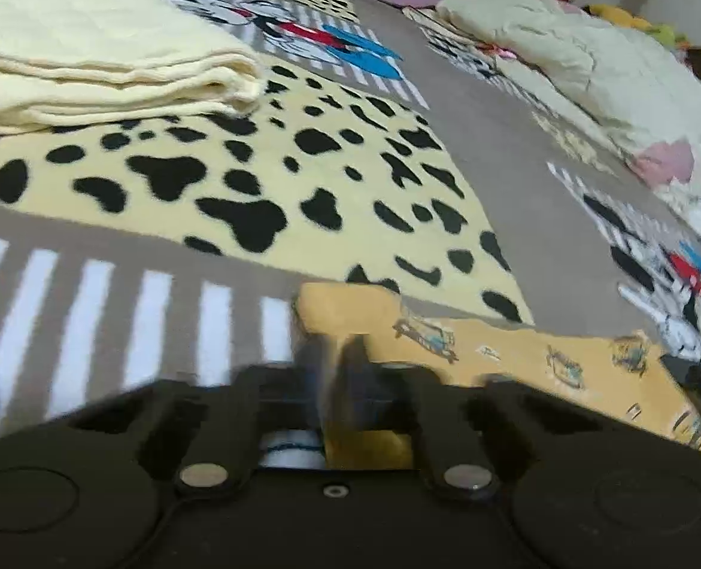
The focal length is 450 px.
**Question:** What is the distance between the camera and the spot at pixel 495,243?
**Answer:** ~28.5 cm.

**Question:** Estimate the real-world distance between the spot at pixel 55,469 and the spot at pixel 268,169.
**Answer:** ~20.1 cm.

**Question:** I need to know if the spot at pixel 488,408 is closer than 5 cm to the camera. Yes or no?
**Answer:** No.

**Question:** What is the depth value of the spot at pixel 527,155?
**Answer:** ~46.7 cm.

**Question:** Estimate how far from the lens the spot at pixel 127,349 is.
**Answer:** ~13.5 cm.

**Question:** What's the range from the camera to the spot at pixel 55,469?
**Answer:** ~5.3 cm.

